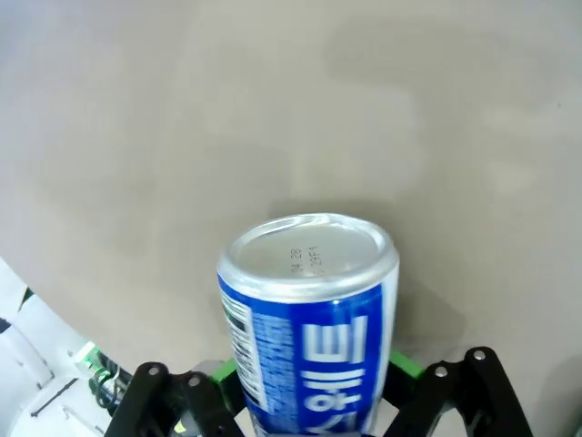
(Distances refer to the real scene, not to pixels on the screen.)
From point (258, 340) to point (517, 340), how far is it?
0.318 feet

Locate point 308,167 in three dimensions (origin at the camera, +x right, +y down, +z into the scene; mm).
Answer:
(4, -18, 101)

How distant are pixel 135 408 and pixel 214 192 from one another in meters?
0.078

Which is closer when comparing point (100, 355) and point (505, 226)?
point (505, 226)

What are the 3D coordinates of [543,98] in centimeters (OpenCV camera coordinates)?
(6.9, -3.5, 6.8)

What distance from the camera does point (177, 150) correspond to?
0.378 feet

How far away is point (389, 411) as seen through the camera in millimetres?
136

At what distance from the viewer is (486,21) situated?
0.065 meters

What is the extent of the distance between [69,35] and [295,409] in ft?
0.589

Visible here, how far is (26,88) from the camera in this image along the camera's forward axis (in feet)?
0.438

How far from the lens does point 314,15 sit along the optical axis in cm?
8.1

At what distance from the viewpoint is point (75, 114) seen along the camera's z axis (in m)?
0.126

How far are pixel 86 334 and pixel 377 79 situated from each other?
0.274 m

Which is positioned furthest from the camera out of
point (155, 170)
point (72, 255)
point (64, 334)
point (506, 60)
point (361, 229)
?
point (64, 334)

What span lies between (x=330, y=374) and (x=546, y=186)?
82 mm

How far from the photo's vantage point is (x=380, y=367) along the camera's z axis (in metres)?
0.088

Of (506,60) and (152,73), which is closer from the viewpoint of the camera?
(506,60)

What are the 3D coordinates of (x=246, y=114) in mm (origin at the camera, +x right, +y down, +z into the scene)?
(-15, -36, 101)

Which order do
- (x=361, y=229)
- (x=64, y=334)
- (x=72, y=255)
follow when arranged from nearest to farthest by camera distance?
(x=361, y=229), (x=72, y=255), (x=64, y=334)

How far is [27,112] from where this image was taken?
14.0 cm

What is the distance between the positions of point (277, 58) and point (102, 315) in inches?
7.81

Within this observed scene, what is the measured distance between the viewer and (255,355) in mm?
83

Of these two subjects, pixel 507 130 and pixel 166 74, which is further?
pixel 166 74
